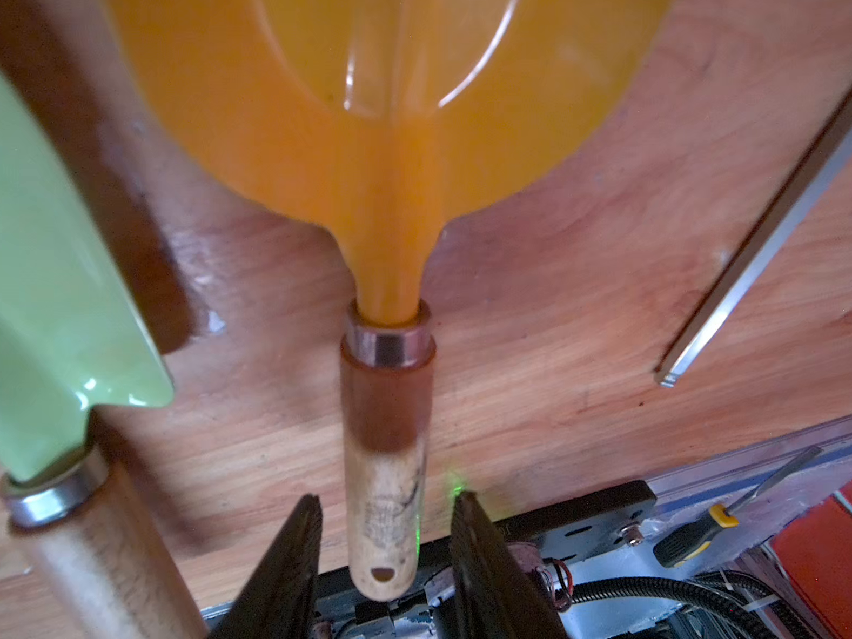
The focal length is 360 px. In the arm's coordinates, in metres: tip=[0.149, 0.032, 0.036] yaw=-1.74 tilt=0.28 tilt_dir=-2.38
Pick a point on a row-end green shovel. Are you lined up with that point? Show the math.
Row-end green shovel: pixel (16, 340)
Spot straight below the gripper: (391, 514)
Offset right in the picture ≈ -0.072 m
Offset up in the picture ≈ 0.049 m
Picture right, in the arm's axes = (cos(yaw), sin(yaw)) = (cos(-1.74), sin(-1.74)) = (-0.168, -0.986)
Picture up, in the arm's axes = (-sin(yaw), cos(yaw)) = (0.986, -0.168)
Move = offset right × picture right + offset up × picture up = -0.072 × (-0.168, -0.986) + 0.049 × (0.986, -0.168) = (0.060, 0.063) m
New position = tip + move = (0.149, 0.032) + (0.060, 0.063) = (0.209, 0.095) m
Distance to move = √(0.060² + 0.063²) = 0.087 m
Lined up (within 0.02 m)? 0.087 ≥ 0.02, so no
